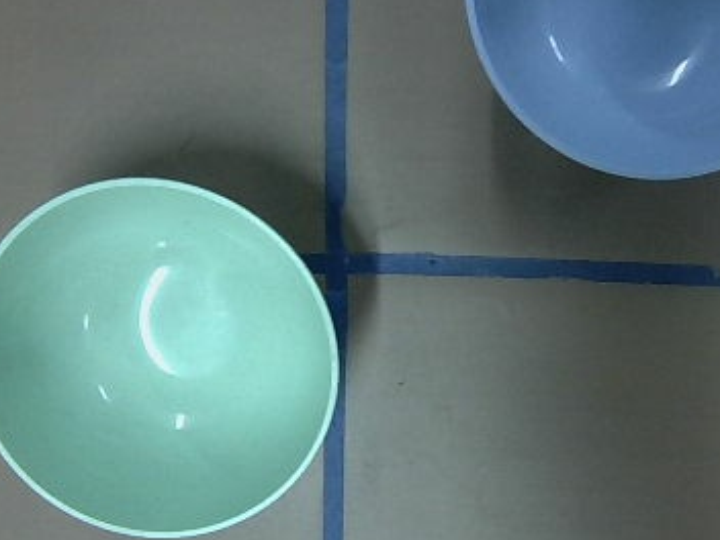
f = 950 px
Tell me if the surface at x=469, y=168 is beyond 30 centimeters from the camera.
Yep.
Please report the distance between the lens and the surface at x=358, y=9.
Roughly 43 centimeters from the viewpoint.
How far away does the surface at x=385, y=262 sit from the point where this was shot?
Its depth is about 45 centimeters.
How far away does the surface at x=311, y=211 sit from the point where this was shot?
That's 45 centimeters.
